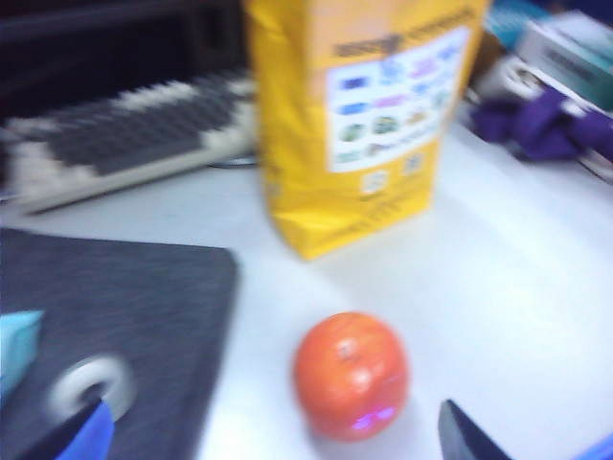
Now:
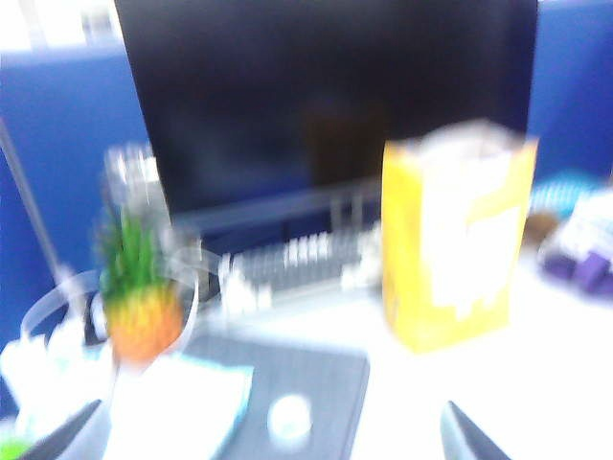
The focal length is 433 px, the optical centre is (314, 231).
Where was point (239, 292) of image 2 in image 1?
[37, 175]
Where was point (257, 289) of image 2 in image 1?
[66, 169]
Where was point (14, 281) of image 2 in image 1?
out of view
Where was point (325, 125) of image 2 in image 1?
out of view
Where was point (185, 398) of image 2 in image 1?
out of view
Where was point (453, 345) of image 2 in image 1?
[355, 236]
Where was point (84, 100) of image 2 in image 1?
out of view
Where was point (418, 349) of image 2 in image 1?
[307, 247]
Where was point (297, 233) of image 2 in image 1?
[135, 78]
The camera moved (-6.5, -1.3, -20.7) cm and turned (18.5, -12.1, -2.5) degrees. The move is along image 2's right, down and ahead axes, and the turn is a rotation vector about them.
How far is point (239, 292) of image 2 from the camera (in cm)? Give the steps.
Same point in image 1: (37, 175)
Lens distortion: small
Without the rotation = (37, 175) rotated by (-18.5, 12.1, 2.5) degrees = (151, 306)
Parallax in x = 151 - 239 = -88 px
Pixels from centre = 151 - 314 = -163 px
Depth = (focal length * move right - pixels from centre * move ahead) / parallax = (433 * (-6.5) - (-163) * (-20.7)) / (-88) = (-2814.5 - 3374.1) / (-88) = -6188.6 / (-88) = 70.3 cm
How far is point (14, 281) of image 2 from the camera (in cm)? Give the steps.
Same point in image 1: out of view, so can't triangulate
Depth ~ 61.6 cm
